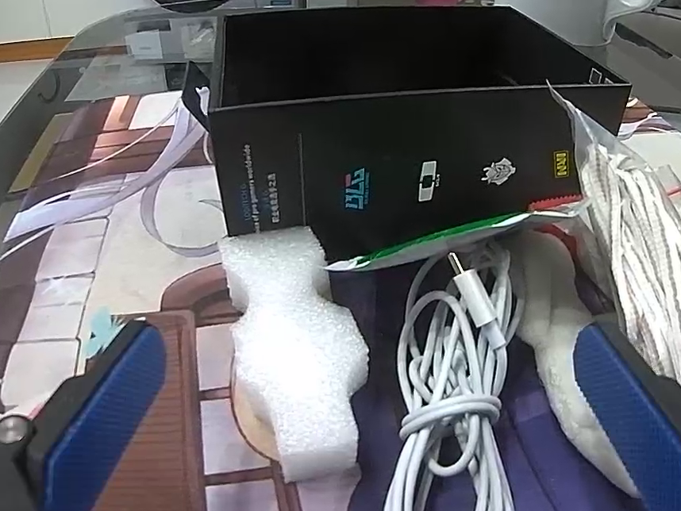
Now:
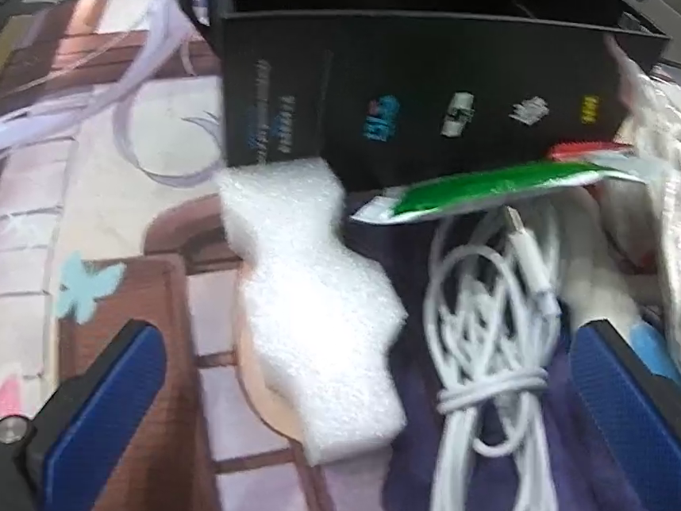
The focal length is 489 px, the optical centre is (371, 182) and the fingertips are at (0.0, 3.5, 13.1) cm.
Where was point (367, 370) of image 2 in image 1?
[329, 396]
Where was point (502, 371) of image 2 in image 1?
[452, 397]
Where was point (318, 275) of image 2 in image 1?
[294, 319]
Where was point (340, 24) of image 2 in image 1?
[310, 110]
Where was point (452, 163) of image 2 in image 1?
[430, 225]
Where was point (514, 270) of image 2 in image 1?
[464, 309]
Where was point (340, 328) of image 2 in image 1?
[309, 361]
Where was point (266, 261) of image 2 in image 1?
[252, 309]
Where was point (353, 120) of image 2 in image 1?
[333, 192]
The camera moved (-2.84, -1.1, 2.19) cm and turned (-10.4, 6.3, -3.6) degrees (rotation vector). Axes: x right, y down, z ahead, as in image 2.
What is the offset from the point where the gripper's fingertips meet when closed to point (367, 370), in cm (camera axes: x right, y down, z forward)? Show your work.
Same point in image 1: (329, 396)
Lens distortion: noticeable, but triangulation still works here
Corrected for the turn = (329, 396) rotated by (10.4, -6.3, 3.6) degrees = (268, 295)
Disparity in x = 268 - 367 = -99 px
Pixels from centre = 268 - 371 = -103 px
Depth = (focal length * move right - pixels from centre * move ahead) / disparity = (489 * (-2.84) - (-103) * 2.19) / (-99) = (-1388.76 - (-225.57)) / (-99) = -1163.19 / (-99) = 11.7 cm
Right of the camera: about -0.1 cm
Down from the camera: about 4.8 cm
Offset = (right, down, depth) - fingertips = (-0.1, 4.8, 11.7) - (0.0, 3.5, 13.1) = (-0.1, 1.3, -1.4) cm
If I closed now, would that point be between the fingertips? yes
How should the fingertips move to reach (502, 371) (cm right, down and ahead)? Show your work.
Same point in image 1: (452, 397)
Lens distortion: noticeable, but triangulation still works here
Corrected for the turn = (452, 397) rotated by (10.4, -6.3, 3.6) degrees = (384, 299)
Disparity in x = 384 - 502 = -118 px
Pixels from centre = 384 - 371 = 13 px
Depth = (focal length * move right - pixels from centre * move ahead) / disparity = (489 * (-2.84) - 13 * 2.19) / (-118) = (-1388.76 - 28.47) / (-118) = -1417.23 / (-118) = 12.0 cm
Right of the camera: about 3.5 cm
Down from the camera: about 5.1 cm
Offset = (right, down, depth) - fingertips = (3.5, 5.1, 12.0) - (0.0, 3.5, 13.1) = (3.5, 1.6, -1.1) cm
If I closed now, would that point be between the fingertips? maybe
